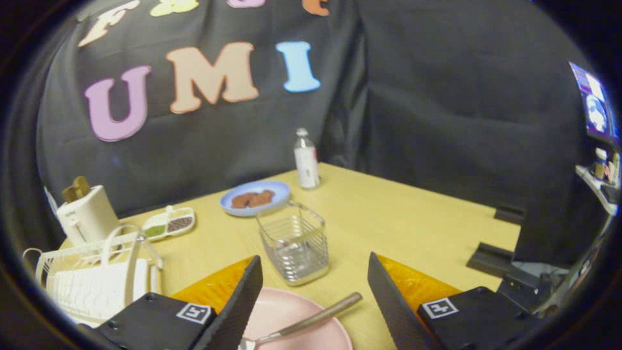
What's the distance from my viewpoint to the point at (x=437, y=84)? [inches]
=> Approx. 31.0 inches.
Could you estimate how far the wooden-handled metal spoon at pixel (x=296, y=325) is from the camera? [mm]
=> Approx. 171 millimetres.
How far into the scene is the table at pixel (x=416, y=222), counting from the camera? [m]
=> Approx. 0.383 metres.
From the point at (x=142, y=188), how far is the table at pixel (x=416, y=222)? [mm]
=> Approx. 957 millimetres.
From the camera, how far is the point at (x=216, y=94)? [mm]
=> Approx. 764 millimetres.
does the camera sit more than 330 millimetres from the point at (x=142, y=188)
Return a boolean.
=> True
